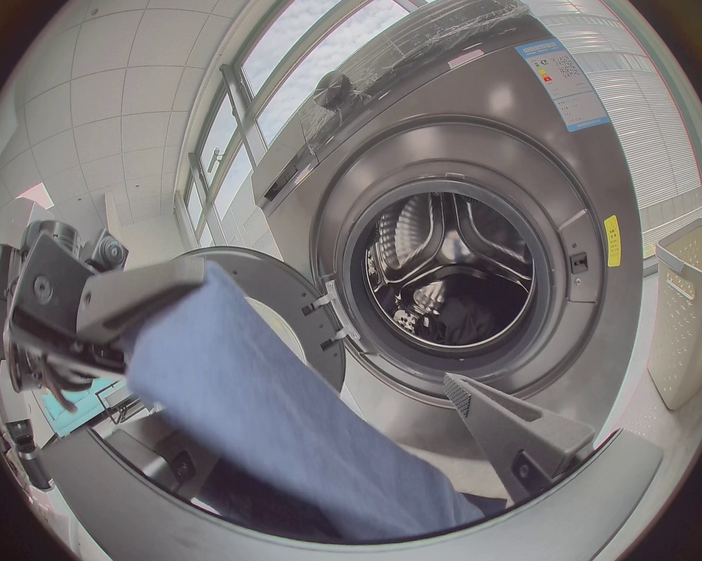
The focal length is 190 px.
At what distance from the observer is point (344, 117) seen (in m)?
0.22

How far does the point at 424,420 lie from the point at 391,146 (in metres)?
0.51

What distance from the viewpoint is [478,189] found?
179 millimetres

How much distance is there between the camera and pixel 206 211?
222.5 cm

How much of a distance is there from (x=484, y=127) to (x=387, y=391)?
18.72 inches

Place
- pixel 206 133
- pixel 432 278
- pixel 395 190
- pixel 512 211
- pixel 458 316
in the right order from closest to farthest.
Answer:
pixel 512 211, pixel 395 190, pixel 458 316, pixel 432 278, pixel 206 133

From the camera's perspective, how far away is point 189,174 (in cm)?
241.4

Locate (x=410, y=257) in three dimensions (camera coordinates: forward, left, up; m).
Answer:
(0.567, -0.179, 0.068)

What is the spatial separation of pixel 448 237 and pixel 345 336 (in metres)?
0.36

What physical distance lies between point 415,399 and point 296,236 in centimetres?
40.8

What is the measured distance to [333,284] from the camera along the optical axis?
1.225 feet

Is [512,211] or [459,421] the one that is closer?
[512,211]

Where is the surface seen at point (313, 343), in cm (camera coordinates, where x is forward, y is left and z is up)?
(34.7, 6.9, -11.7)

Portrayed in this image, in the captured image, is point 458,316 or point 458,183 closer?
point 458,183

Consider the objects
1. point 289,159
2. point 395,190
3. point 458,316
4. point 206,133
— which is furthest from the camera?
point 206,133

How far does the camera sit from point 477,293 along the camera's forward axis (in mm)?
421

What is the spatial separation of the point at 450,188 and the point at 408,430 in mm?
531

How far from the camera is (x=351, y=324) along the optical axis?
38.7cm

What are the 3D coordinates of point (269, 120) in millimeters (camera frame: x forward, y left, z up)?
(1247, 674, 1329)

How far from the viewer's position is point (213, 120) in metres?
1.61

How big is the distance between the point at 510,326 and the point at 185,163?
3939mm

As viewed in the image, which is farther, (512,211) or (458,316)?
(458,316)

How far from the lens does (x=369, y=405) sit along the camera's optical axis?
45.9 cm
